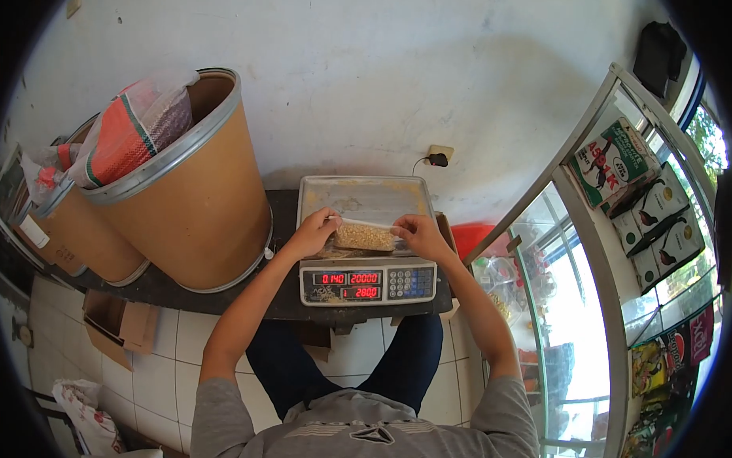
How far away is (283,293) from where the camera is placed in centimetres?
53.5

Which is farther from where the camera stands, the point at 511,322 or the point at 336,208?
the point at 511,322

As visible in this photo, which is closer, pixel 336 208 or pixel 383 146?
pixel 336 208

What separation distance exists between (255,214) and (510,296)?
0.968 meters

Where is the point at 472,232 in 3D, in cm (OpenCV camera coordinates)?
(51.3, 1.5, 109.3)

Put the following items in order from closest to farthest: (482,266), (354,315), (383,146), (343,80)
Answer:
1. (343,80)
2. (354,315)
3. (383,146)
4. (482,266)

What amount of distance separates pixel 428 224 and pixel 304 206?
30.0cm

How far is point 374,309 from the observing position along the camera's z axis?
1.896ft

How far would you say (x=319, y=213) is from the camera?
0.479 m

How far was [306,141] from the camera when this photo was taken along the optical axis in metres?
0.636

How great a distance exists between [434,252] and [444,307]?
9.56 inches

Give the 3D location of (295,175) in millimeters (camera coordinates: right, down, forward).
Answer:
(-227, -172, 755)

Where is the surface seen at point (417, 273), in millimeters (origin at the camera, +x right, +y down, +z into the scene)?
(123, 105, 570)

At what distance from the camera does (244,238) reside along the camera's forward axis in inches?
18.96

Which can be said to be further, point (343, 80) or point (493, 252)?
point (493, 252)

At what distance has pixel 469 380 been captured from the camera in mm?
803

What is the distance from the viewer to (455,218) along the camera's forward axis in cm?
105.4

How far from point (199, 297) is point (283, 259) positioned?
35.0cm

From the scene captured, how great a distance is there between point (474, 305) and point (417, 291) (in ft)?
0.602

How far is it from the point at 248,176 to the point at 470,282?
478mm

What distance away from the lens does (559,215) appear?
30.32 inches

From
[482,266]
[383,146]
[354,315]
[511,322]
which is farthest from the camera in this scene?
[482,266]

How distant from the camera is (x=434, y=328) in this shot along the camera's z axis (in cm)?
68.7
